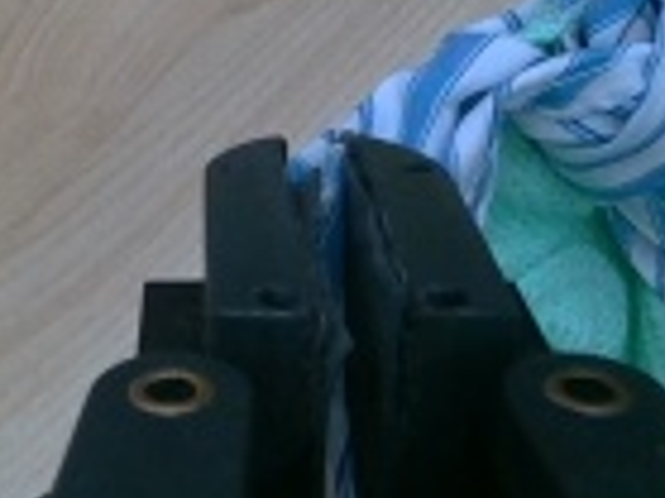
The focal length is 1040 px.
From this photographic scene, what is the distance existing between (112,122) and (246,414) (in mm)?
181

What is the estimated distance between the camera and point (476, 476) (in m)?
0.080

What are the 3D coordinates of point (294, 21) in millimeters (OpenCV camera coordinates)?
(-10, -56, 253)

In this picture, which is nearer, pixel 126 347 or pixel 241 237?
pixel 241 237

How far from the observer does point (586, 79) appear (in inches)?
4.98

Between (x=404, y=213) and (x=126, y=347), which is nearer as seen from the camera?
(x=404, y=213)

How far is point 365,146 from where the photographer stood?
3.87 inches

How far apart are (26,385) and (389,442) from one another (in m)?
0.154

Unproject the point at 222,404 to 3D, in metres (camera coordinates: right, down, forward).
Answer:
(-0.008, 0.010, 0.071)

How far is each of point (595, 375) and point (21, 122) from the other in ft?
0.629

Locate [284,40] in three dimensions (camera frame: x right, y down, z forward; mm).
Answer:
(-12, -51, 251)

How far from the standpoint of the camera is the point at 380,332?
3.25 inches

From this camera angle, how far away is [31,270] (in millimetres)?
226

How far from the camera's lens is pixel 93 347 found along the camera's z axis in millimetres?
221

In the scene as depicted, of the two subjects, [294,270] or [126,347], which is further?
[126,347]

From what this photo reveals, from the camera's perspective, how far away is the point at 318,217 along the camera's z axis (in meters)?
0.099

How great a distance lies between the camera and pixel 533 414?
0.071 metres

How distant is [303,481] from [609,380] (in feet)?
0.077

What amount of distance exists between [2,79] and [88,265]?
54 mm

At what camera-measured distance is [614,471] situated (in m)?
0.065

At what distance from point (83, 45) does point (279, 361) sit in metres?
0.187
